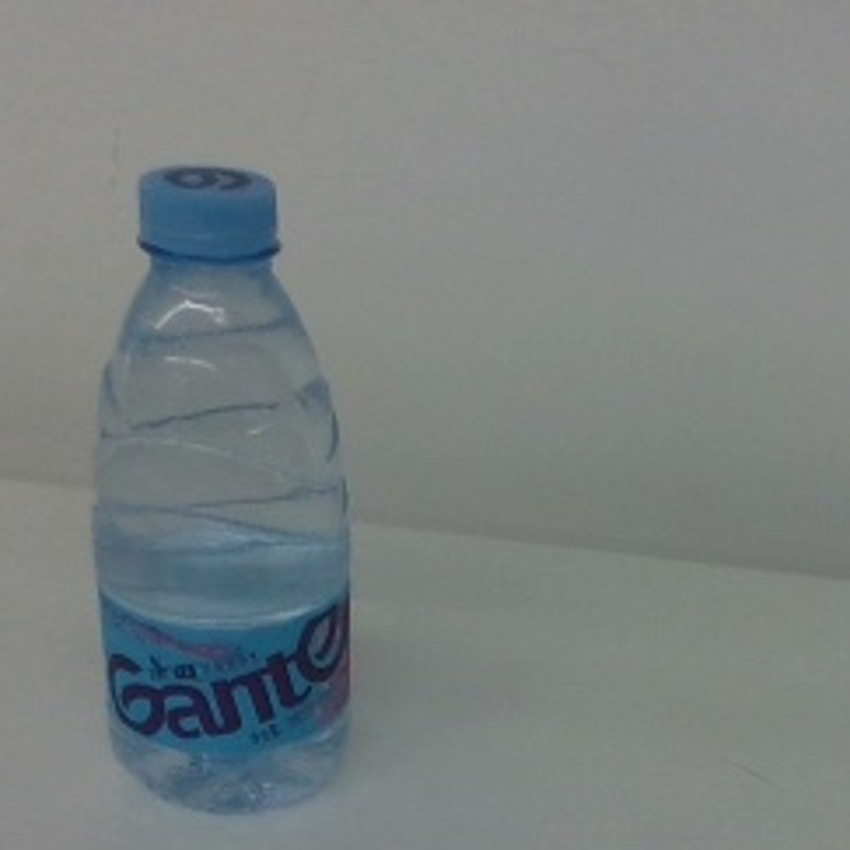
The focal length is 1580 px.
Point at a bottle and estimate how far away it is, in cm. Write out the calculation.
Pixel: (218, 425)
Edges: (99, 489), (344, 489)
Size in pixels = 344 - 99 = 245 px
Physical size ≈ 6.0 cm
Depth = focal length × physical size / size in pixels = 1580 × 6.0 / 245 = 38.7 cm
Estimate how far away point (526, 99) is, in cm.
57.6
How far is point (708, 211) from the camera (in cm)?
58.9
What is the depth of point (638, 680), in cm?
52.5
